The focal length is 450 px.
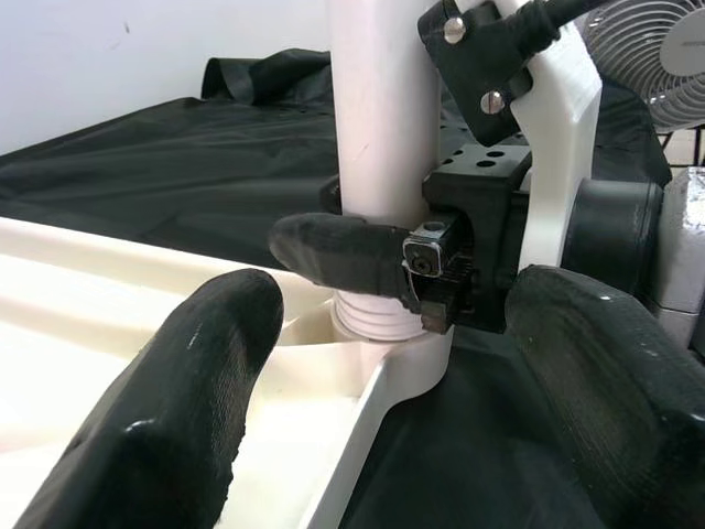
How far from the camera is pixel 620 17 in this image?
46.2 cm

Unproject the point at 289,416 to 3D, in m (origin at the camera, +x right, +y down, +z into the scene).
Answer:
(-0.025, 0.059, 0.169)

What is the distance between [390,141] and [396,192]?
0.63 inches

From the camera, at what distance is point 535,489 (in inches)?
6.32

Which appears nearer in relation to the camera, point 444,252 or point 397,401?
point 444,252

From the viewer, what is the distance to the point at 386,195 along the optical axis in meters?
0.142

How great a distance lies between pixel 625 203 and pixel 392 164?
6.4cm

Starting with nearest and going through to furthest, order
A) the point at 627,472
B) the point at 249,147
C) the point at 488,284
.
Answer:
the point at 627,472
the point at 488,284
the point at 249,147

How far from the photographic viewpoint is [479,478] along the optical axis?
16.6cm

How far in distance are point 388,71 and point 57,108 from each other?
1.694 feet

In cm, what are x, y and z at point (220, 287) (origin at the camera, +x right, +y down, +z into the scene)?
(-2.5, 0.5, 8.4)

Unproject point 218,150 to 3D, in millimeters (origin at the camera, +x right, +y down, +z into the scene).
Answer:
(-134, -108, 436)

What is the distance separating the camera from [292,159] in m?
0.416

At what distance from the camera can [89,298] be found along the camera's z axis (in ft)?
0.715

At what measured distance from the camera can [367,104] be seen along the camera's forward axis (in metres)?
0.130

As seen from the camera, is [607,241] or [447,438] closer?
[607,241]

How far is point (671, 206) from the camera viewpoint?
11.0 cm

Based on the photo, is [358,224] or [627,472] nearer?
[627,472]

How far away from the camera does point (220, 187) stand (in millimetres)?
364

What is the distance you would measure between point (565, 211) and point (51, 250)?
0.835ft

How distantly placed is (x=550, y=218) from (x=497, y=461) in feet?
0.341

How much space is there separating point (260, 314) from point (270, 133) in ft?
1.380

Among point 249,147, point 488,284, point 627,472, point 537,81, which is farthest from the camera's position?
point 249,147
